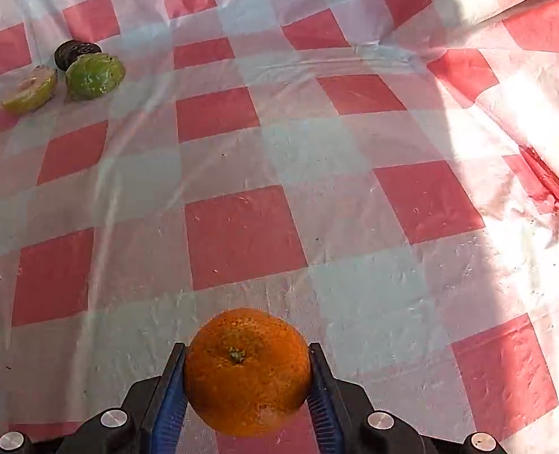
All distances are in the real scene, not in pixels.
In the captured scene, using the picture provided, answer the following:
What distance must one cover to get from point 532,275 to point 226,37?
342 mm

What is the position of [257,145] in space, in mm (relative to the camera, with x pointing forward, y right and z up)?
(223, -14, 53)

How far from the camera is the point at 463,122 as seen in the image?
24.3 centimetres

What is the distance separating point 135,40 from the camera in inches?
13.10

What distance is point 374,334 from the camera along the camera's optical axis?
0.493ft

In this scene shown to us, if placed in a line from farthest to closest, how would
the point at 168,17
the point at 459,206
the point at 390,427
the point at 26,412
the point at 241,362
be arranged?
the point at 168,17, the point at 459,206, the point at 26,412, the point at 241,362, the point at 390,427

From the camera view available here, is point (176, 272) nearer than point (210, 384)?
No

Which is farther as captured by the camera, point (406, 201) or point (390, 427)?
point (406, 201)

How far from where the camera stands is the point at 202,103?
0.253 metres

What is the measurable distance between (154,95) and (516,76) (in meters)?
0.286

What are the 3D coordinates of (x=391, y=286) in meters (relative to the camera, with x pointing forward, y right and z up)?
(0.164, 0.056, -0.028)

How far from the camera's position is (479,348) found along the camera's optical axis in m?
0.144

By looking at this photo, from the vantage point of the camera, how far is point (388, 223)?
0.186m

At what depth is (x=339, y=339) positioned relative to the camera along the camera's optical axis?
14.9 cm

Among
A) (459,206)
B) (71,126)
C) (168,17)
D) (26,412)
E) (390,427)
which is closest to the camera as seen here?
(390,427)

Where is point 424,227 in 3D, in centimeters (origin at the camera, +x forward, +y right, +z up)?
(18.5, 8.1, 0.1)

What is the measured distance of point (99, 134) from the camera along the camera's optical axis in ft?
0.788

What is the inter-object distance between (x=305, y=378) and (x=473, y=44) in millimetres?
273

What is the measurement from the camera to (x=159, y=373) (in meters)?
0.139

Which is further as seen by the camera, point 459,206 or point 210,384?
point 459,206

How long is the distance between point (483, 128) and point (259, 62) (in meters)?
0.197

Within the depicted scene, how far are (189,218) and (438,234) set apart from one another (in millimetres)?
138

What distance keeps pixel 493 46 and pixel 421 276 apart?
0.192 metres
